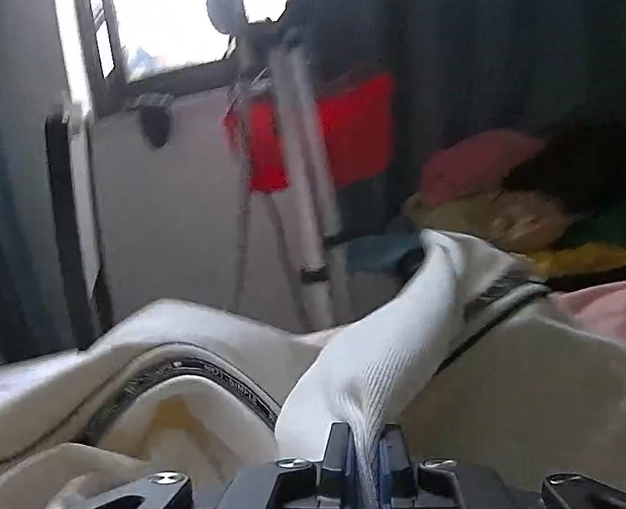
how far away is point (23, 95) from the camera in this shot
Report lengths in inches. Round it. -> 65 inches
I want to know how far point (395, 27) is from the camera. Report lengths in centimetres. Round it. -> 144 centimetres
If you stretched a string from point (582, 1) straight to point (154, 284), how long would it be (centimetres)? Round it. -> 152 centimetres
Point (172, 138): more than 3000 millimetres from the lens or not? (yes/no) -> no
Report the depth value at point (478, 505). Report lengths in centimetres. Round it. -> 8 centimetres
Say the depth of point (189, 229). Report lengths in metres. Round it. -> 1.73 metres
